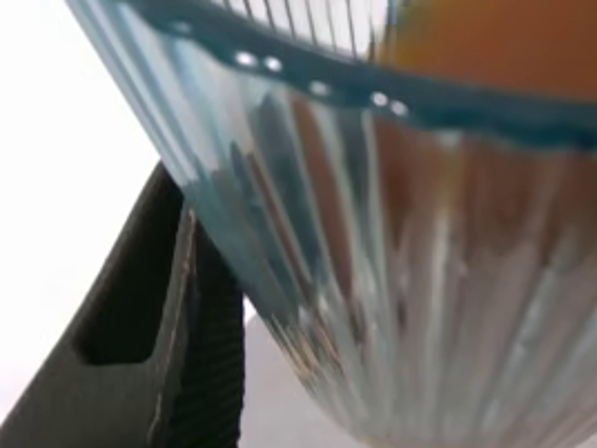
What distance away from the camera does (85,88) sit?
0.464m

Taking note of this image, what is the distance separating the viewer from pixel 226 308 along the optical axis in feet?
0.316

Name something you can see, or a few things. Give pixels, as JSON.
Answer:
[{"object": "cup", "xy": [477, 293]}]

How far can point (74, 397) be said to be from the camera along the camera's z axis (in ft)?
0.262

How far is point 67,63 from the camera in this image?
44.7cm

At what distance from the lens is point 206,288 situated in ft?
0.295
